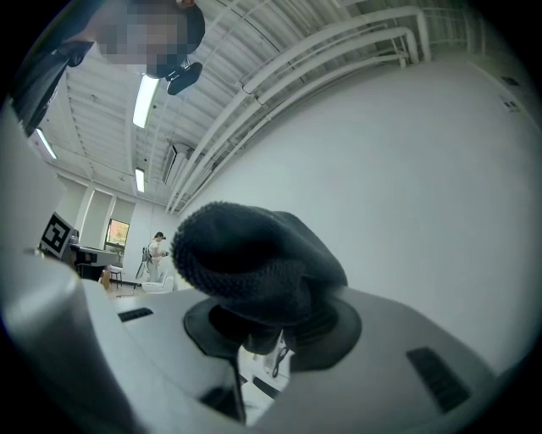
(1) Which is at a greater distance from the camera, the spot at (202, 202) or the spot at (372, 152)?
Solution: the spot at (202, 202)
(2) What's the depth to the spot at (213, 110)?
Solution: 1.269 metres
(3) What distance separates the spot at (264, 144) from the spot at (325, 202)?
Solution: 0.972 metres
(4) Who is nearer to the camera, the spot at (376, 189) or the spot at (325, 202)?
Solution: the spot at (376, 189)
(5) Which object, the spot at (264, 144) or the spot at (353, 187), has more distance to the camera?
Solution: the spot at (264, 144)
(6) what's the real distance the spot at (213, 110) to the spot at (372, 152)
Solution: 1.759 metres
